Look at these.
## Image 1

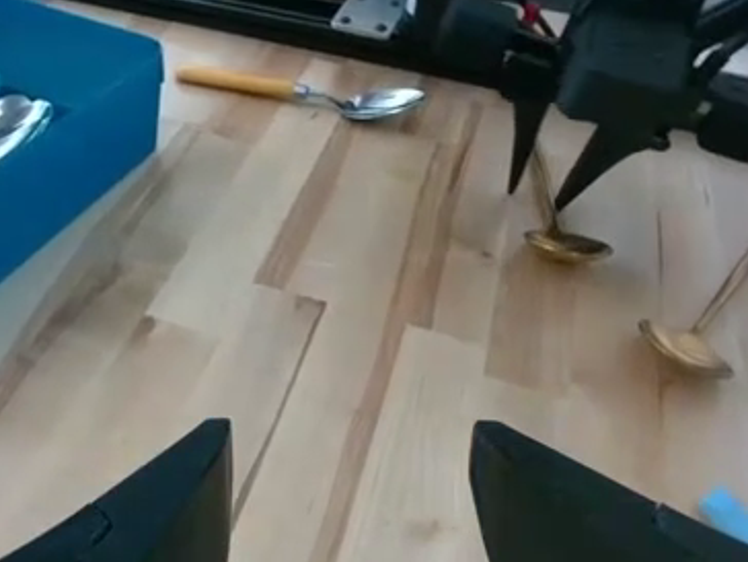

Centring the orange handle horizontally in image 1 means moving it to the right.
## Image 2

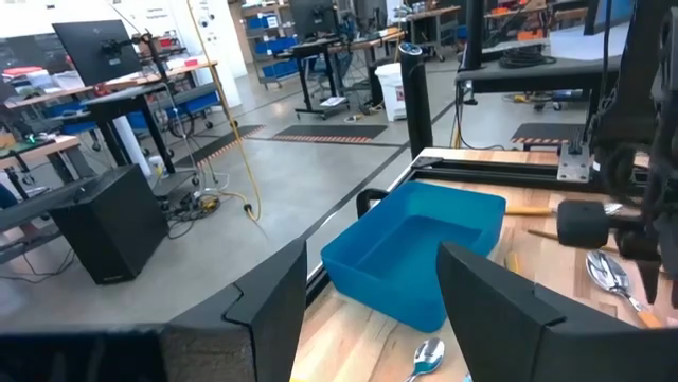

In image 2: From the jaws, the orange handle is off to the right as seen in the photo.
